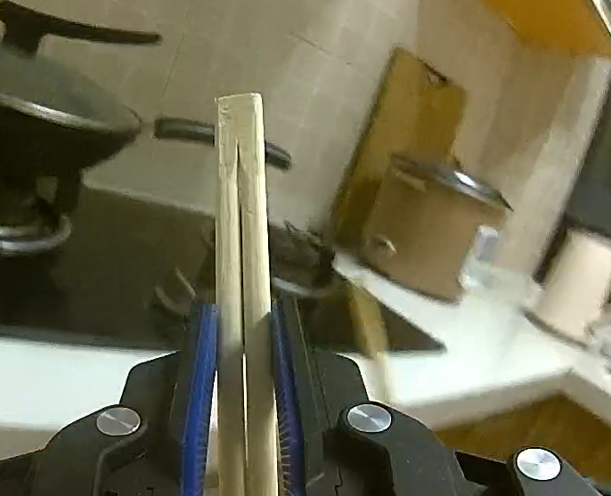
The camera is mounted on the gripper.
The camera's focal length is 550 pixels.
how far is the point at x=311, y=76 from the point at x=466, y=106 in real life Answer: 51.9 cm
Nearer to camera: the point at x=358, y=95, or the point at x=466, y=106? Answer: the point at x=358, y=95
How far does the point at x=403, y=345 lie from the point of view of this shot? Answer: 69.6 cm
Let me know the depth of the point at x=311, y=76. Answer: 103.9 cm
